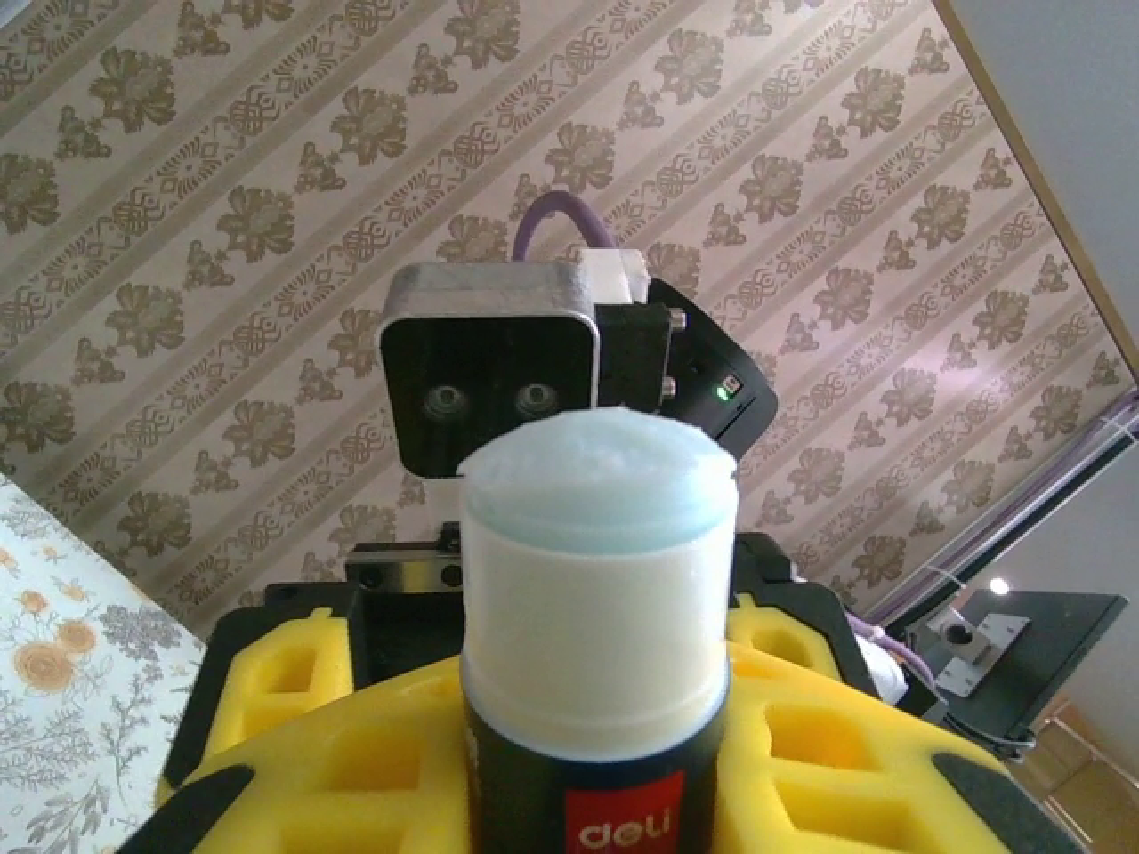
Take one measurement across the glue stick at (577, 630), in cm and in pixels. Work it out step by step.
Actual size ≈ 2.3 cm
Edges: (467, 630), (723, 630)
Apparent size = 723 − 467 = 256 px
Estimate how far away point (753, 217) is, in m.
0.703
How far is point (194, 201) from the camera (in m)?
0.614
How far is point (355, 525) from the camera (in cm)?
70.0
